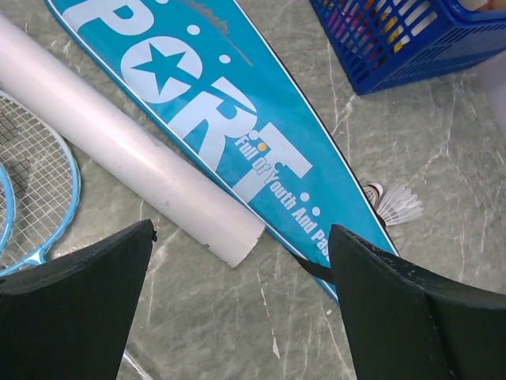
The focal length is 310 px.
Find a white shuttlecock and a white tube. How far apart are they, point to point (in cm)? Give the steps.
White shuttlecock: at (399, 207), depth ≈ 47.7 cm
White tube: at (34, 77), depth ≈ 31.8 cm
Gap in the image plane ≈ 47.7 cm
Depth gap = 47.7 - 31.8 = 15.9 cm
Distance = √(gap in the image plane² + depth gap²) = √(47.7² + 15.9²) = 50.3 cm
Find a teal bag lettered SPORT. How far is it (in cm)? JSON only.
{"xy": [192, 61], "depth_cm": 41.3}
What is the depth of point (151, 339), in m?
0.34
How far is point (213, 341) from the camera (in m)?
0.36
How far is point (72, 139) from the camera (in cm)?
33.8
